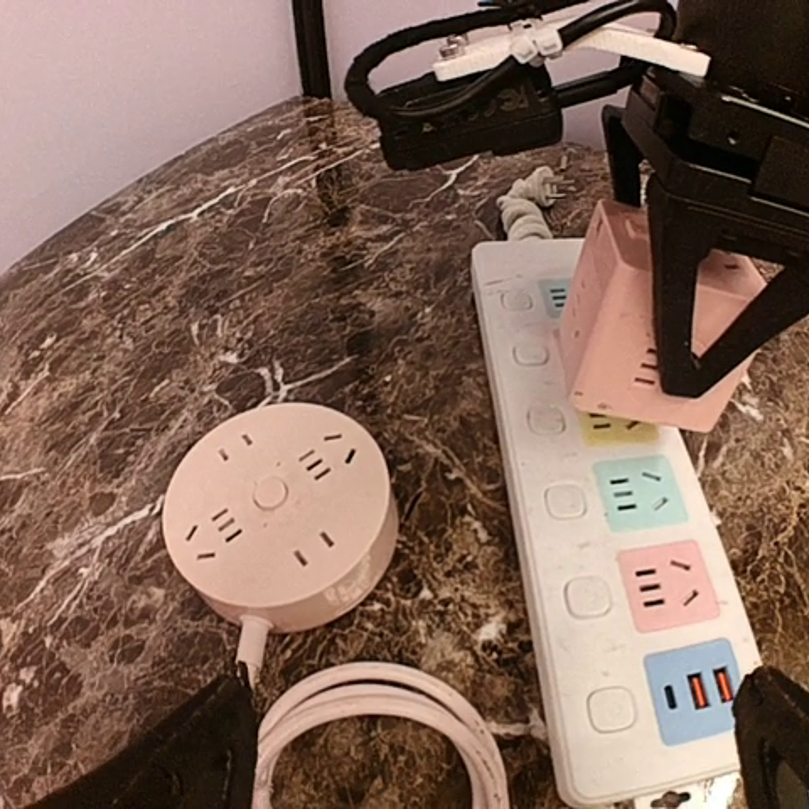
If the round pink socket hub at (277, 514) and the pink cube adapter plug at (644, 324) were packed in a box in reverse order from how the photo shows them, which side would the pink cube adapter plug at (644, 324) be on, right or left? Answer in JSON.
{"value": "left"}

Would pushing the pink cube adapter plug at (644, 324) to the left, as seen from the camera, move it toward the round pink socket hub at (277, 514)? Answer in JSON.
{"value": "yes"}

